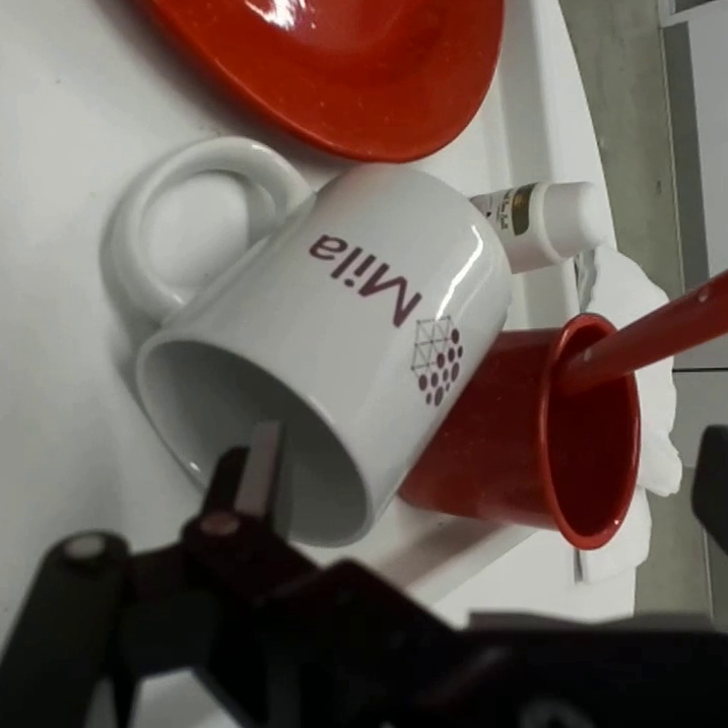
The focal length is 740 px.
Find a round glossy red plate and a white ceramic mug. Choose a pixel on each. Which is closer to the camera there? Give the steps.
Round glossy red plate: at (365, 69), depth ≈ 30.6 cm
White ceramic mug: at (333, 338), depth ≈ 18.4 cm
Comparison: 18.4 < 30.6
Closer to the camera: white ceramic mug
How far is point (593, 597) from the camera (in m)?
0.458
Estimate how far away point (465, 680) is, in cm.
7.8
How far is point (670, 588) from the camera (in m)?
2.698
